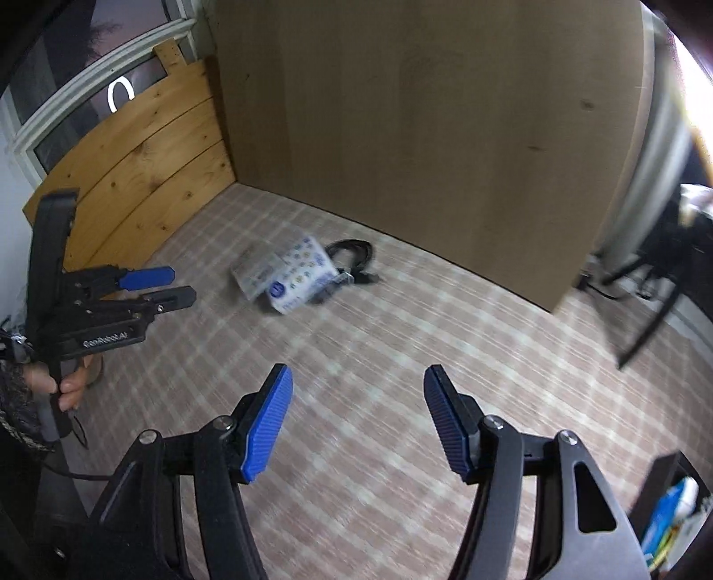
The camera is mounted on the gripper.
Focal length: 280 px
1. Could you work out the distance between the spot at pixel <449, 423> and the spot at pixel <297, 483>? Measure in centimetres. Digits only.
17.3
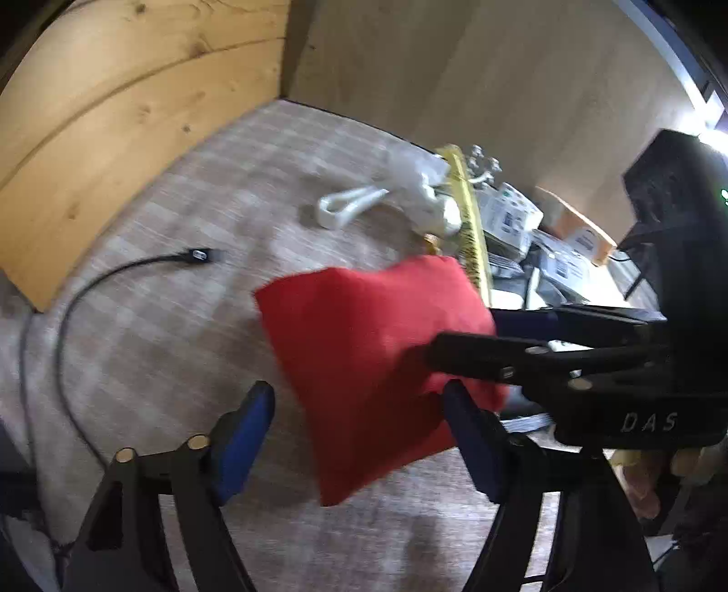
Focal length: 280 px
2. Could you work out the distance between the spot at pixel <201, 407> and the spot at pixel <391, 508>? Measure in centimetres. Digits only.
10.3
